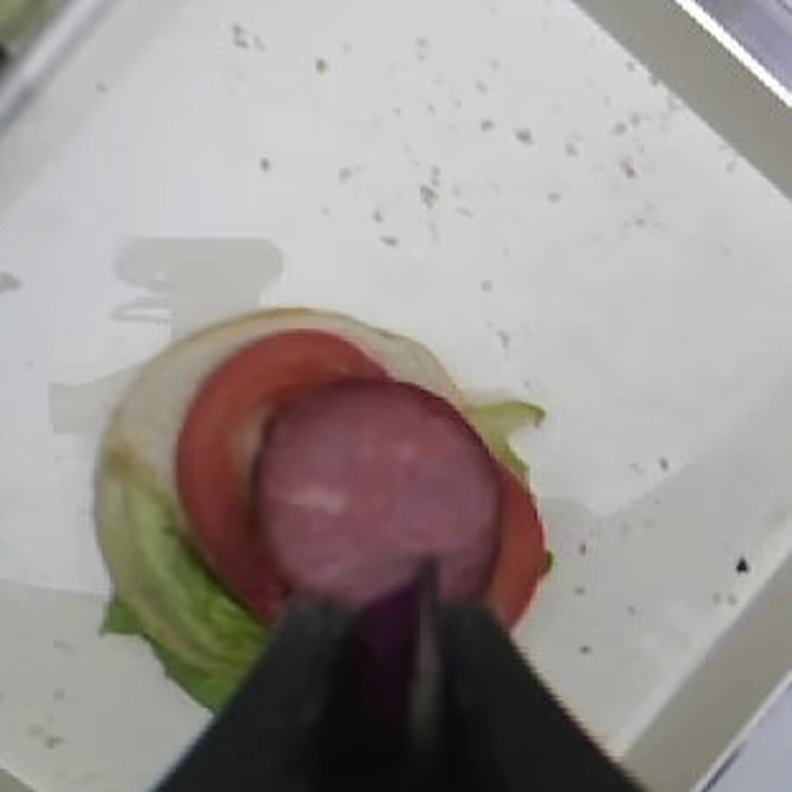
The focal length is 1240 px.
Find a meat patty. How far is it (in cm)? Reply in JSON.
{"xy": [375, 482], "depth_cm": 26.9}
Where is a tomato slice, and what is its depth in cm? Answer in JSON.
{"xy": [281, 367], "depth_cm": 27.8}
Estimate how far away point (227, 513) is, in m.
0.272
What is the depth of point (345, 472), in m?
0.268
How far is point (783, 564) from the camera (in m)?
0.324
